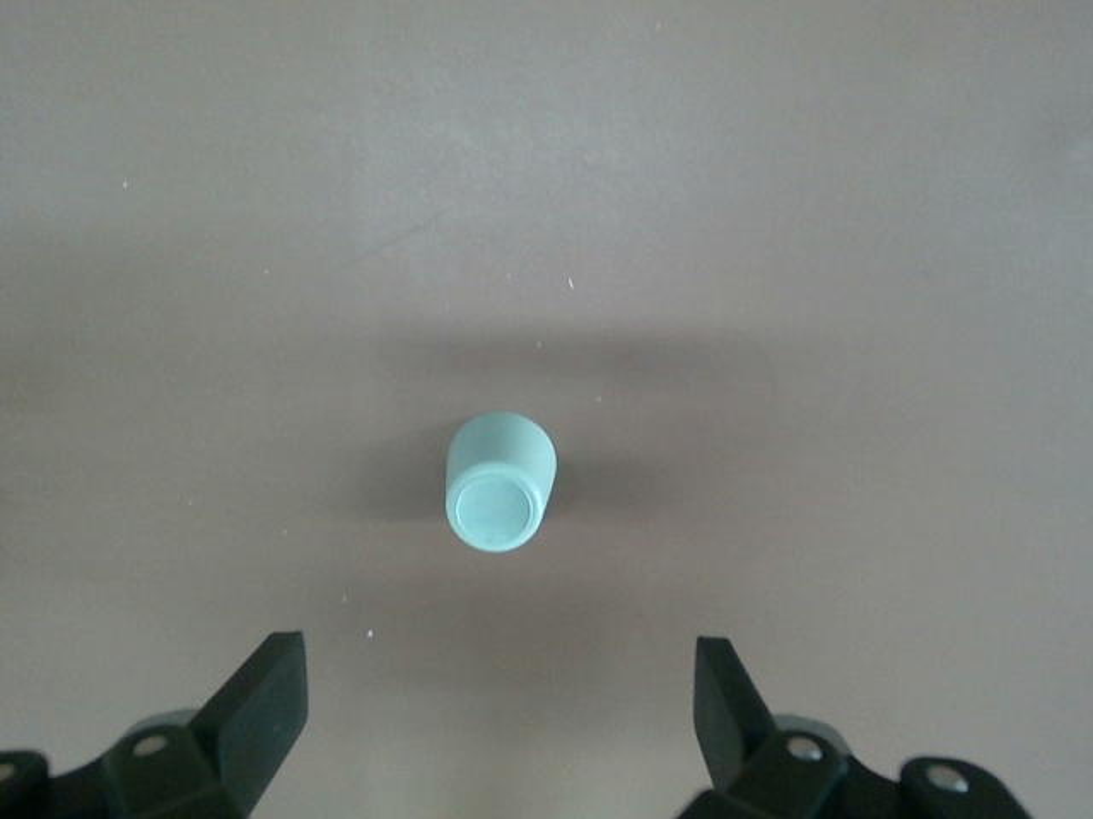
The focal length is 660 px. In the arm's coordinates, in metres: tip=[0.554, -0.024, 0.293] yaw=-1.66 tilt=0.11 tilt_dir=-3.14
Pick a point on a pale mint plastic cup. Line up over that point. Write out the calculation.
Pale mint plastic cup: at (502, 459)
Where the gripper would land: (525, 402)
Gap right in the picture ≈ -0.013 m
Gap up in the picture ≈ -0.018 m
Picture right, in the arm's axes = (cos(yaw), sin(yaw)) = (cos(-1.66), sin(-1.66)) = (-0.089, -0.996)
Picture up, in the arm's axes = (-sin(yaw), cos(yaw)) = (0.996, -0.089)
Move = gap right × picture right + gap up × picture up = -0.013 × (-0.089, -0.996) + (-0.018) × (0.996, -0.089) = (-0.017, 0.015) m
New position = tip + move = (0.554, -0.024) + (-0.017, 0.015) = (0.537, -0.009) m
Distance to move = √((-0.017)² + 0.015²) = 0.023 m
Lined up before the move (within 0.02 m)? 0.023 ≥ 0.02, so no
